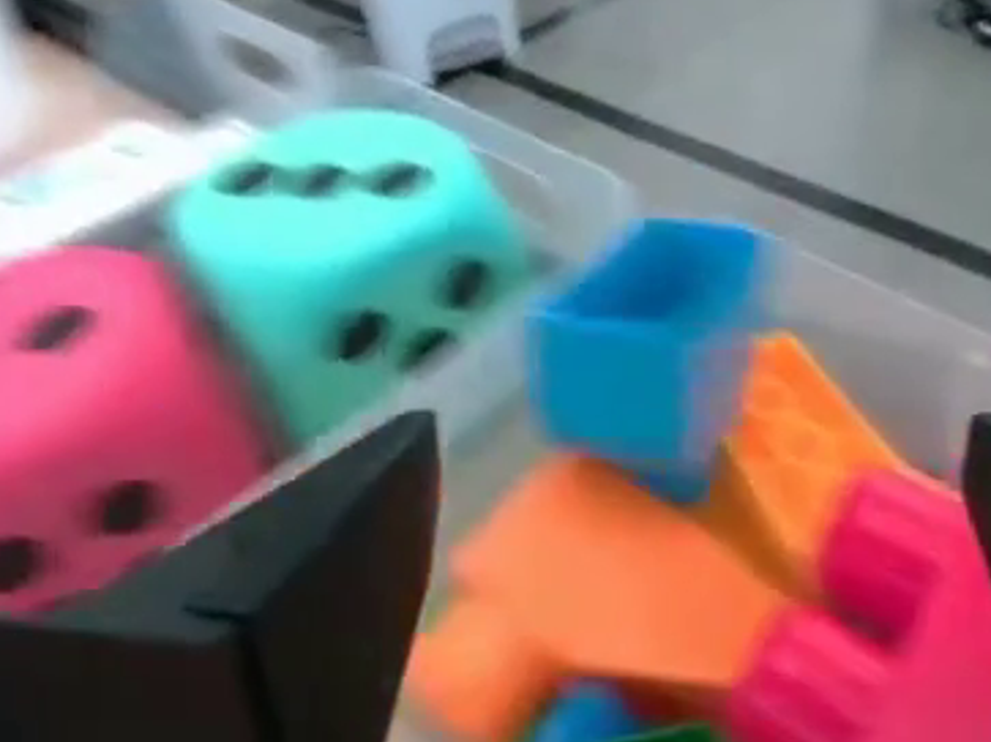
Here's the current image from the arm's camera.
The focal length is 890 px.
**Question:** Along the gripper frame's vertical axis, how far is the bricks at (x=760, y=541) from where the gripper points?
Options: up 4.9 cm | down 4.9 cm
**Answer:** down 4.9 cm

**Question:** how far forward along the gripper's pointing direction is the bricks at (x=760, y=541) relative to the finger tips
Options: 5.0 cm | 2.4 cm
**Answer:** 5.0 cm

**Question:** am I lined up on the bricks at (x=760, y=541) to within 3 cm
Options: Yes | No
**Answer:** No

